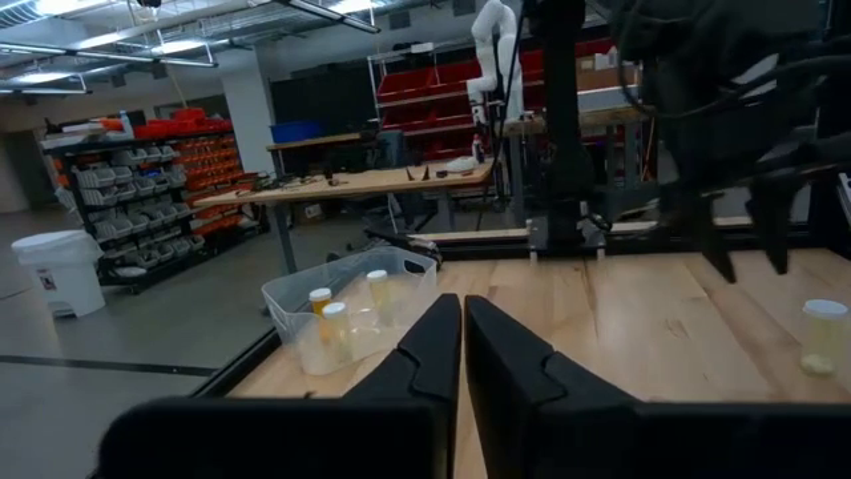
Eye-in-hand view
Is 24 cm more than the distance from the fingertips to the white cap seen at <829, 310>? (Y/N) N.
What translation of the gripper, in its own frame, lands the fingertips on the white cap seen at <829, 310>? Right by 32.8 cm, then down by 12.1 cm, then forward by 22.5 cm.
